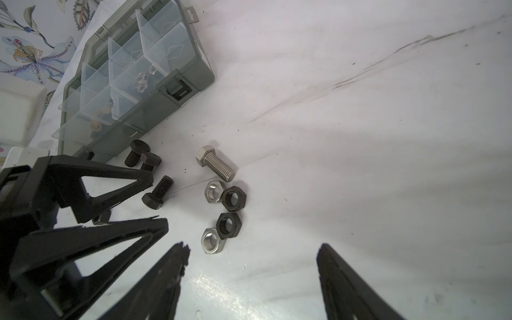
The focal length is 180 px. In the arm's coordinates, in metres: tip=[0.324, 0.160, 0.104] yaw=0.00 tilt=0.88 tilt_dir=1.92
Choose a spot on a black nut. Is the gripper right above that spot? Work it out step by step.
Black nut: pixel (230, 216)
Going straight down, the gripper lands at: (284, 237)
Error right in the picture ≈ -0.054 m
Error up in the picture ≈ 0.019 m
Picture right, in the arm's axes = (cos(yaw), sin(yaw)) = (cos(0.00), sin(0.00)) = (1.000, 0.000)
Picture up, in the arm's axes = (-sin(yaw), cos(yaw)) = (0.000, 1.000)
Move = error right × picture right + error up × picture up = -0.054 × (1.000, 0.000) + 0.019 × (0.000, 1.000) = (-0.054, 0.019) m
Goal = tip + move = (0.324, 0.160) + (-0.054, 0.019) = (0.270, 0.179) m
Length of the move = √((-0.054)² + 0.019²) = 0.057 m
Lined up (within 0.02 m)? 0.057 ≥ 0.02, so no
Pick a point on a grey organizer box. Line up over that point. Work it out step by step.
Grey organizer box: pixel (144, 68)
Going straight down, the gripper lands at: (284, 237)
Error right in the picture ≈ -0.188 m
Error up in the picture ≈ 0.220 m
Picture right, in the arm's axes = (cos(yaw), sin(yaw)) = (cos(0.00), sin(0.00)) = (1.000, 0.000)
Picture up, in the arm's axes = (-sin(yaw), cos(yaw)) = (0.000, 1.000)
Move = error right × picture right + error up × picture up = -0.188 × (1.000, 0.000) + 0.220 × (0.000, 1.000) = (-0.188, 0.220) m
Goal = tip + move = (0.324, 0.160) + (-0.188, 0.220) = (0.136, 0.380) m
Length of the move = √((-0.188)² + 0.220²) = 0.289 m
Lined up to begin with (within 0.02 m)? 0.289 ≥ 0.02, so no
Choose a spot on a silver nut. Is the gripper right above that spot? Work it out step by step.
Silver nut: pixel (212, 243)
Going straight down, the gripper lands at: (284, 237)
Error right in the picture ≈ -0.082 m
Error up in the picture ≈ -0.009 m
Picture right, in the arm's axes = (cos(yaw), sin(yaw)) = (cos(0.00), sin(0.00)) = (1.000, 0.000)
Picture up, in the arm's axes = (-sin(yaw), cos(yaw)) = (0.000, 1.000)
Move = error right × picture right + error up × picture up = -0.082 × (1.000, 0.000) + (-0.009) × (0.000, 1.000) = (-0.082, -0.009) m
Goal = tip + move = (0.324, 0.160) + (-0.082, -0.009) = (0.242, 0.151) m
Length of the move = √((-0.082)² + (-0.009)²) = 0.082 m
Lined up (within 0.02 m)? 0.082 ≥ 0.02, so no
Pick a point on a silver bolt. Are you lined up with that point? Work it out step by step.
Silver bolt: pixel (207, 158)
Going straight down, the gripper lands at: (284, 237)
Error right in the picture ≈ -0.084 m
Error up in the picture ≈ 0.081 m
Picture right, in the arm's axes = (cos(yaw), sin(yaw)) = (cos(0.00), sin(0.00)) = (1.000, 0.000)
Picture up, in the arm's axes = (-sin(yaw), cos(yaw)) = (0.000, 1.000)
Move = error right × picture right + error up × picture up = -0.084 × (1.000, 0.000) + 0.081 × (0.000, 1.000) = (-0.084, 0.081) m
Goal = tip + move = (0.324, 0.160) + (-0.084, 0.081) = (0.240, 0.241) m
Length of the move = √((-0.084)² + 0.081²) = 0.117 m
Lined up (within 0.02 m)? 0.117 ≥ 0.02, so no
